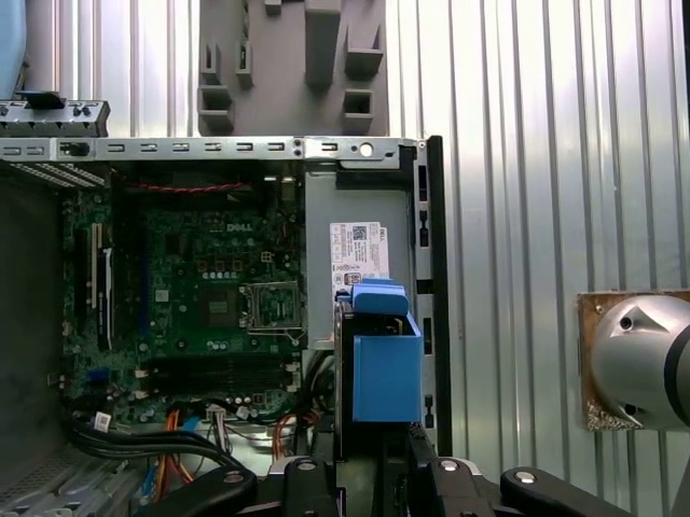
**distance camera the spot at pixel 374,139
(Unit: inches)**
12 inches

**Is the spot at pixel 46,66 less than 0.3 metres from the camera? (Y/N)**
N

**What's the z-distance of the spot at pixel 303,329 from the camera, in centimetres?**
44 centimetres

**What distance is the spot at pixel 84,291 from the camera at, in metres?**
0.43 metres

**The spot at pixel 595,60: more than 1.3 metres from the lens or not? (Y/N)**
N

